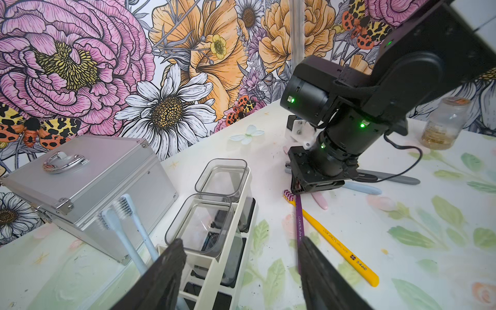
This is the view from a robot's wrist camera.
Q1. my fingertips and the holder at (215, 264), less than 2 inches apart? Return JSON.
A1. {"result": false}

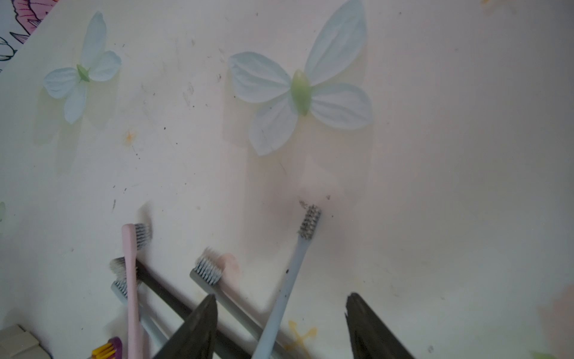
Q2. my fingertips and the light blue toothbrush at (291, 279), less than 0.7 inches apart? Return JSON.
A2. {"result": false}

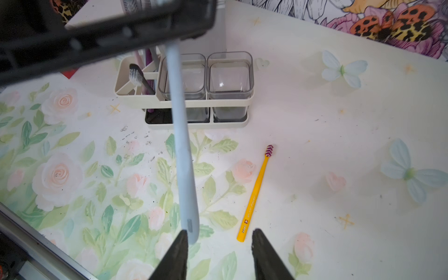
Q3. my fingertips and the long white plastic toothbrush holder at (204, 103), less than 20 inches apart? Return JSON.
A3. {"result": true}

